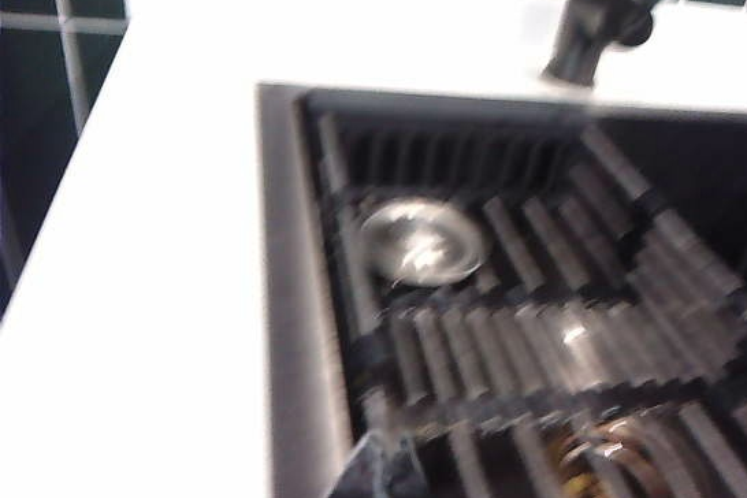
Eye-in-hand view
Prompt: fingertips to the faucet @ (606, 11), forward component along the gripper's pointing direction only in mm?
Response: Roughly 385 millimeters

Prompt: The gripper needs to line up with the faucet @ (606, 11); what side-to-side move does that take in mm?
Response: 115 millimeters right

